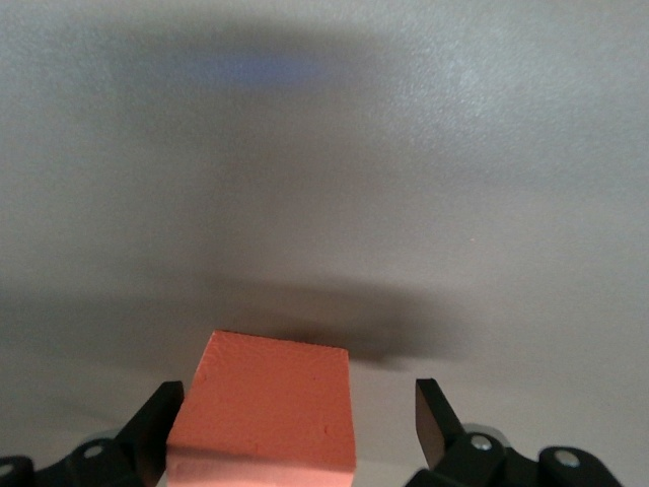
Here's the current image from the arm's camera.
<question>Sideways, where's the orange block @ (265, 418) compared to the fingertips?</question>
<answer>Left 11 mm.</answer>
